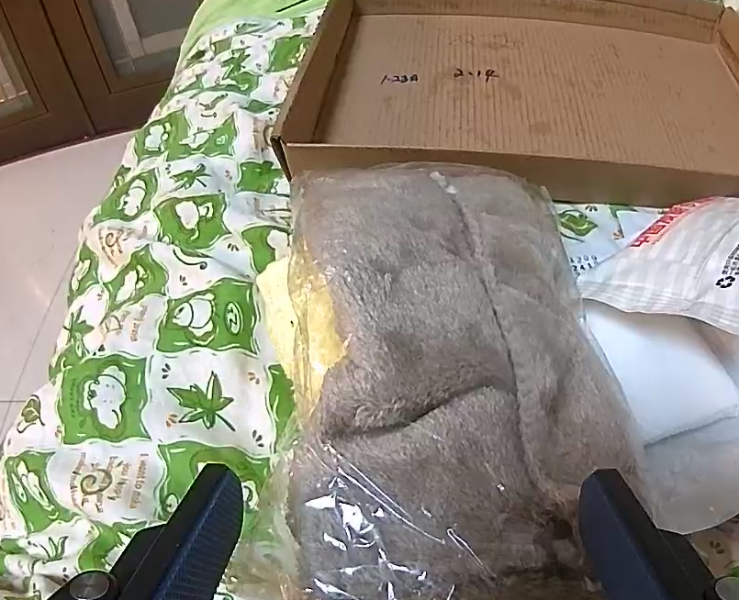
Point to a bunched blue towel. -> Not found
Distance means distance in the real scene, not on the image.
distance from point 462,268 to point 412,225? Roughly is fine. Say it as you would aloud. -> Two centimetres
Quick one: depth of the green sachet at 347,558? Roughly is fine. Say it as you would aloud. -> No green sachet visible
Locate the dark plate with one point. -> No dark plate in this image
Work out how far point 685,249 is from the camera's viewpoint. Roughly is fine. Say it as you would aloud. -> Seventeen centimetres
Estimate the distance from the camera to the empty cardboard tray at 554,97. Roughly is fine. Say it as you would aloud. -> Thirty-two centimetres
